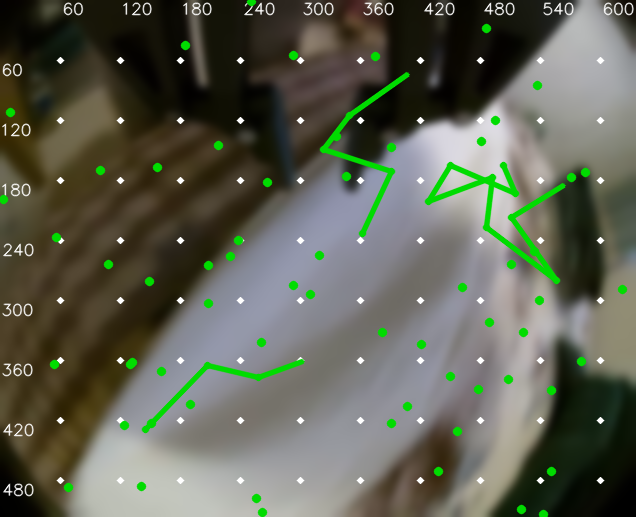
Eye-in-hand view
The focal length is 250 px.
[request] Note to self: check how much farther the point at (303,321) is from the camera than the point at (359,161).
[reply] 0.092 m
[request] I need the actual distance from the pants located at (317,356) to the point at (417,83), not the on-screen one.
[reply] 0.193 m
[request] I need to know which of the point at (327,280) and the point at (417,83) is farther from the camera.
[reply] the point at (327,280)
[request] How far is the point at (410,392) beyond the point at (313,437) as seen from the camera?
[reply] 0.051 m
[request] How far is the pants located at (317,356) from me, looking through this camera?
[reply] 0.186 m
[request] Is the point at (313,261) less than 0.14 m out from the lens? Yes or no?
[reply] no
